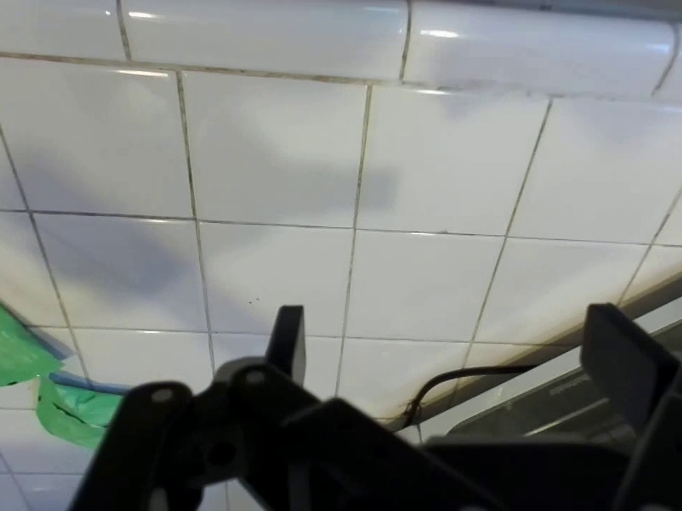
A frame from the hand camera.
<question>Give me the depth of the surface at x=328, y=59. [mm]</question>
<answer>297 mm or so.</answer>
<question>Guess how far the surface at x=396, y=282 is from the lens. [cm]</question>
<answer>About 39.8 cm from the camera.</answer>
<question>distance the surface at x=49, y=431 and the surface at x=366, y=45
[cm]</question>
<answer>Close to 45.1 cm.</answer>
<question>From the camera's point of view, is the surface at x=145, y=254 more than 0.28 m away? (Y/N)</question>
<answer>Y.</answer>
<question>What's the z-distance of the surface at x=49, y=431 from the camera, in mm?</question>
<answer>Estimated at 493 mm.</answer>
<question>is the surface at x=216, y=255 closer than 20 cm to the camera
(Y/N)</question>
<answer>N.</answer>
